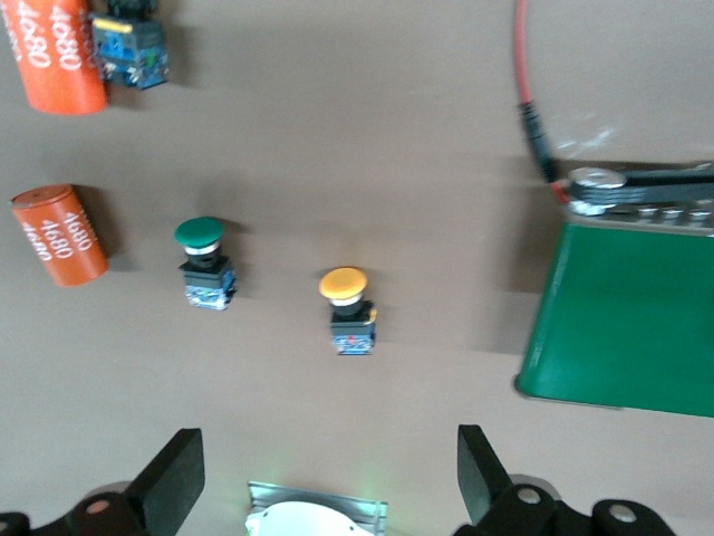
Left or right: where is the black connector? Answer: right
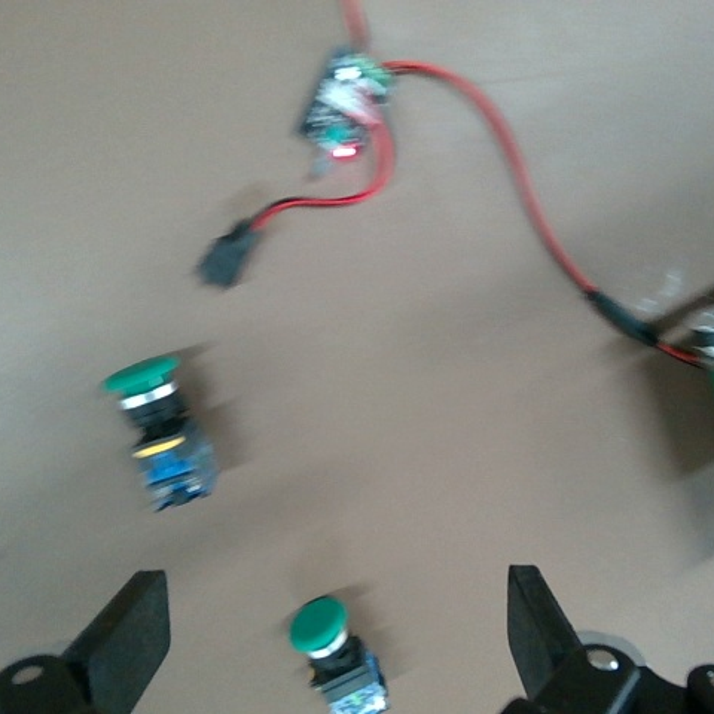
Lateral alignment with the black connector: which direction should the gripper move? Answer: left
